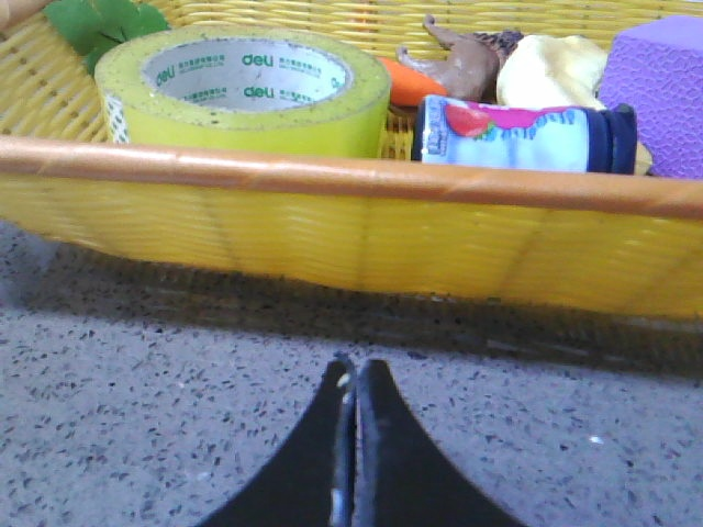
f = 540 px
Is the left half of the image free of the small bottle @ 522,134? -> yes
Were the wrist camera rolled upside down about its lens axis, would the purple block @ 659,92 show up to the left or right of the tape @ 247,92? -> left
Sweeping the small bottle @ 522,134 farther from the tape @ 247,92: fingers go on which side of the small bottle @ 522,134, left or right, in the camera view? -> left
